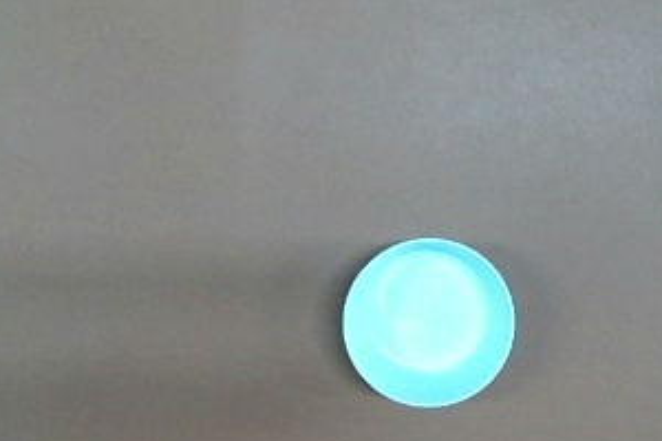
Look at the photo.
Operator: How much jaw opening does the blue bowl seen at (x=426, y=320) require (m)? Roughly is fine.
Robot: It measures about 0.12 meters.
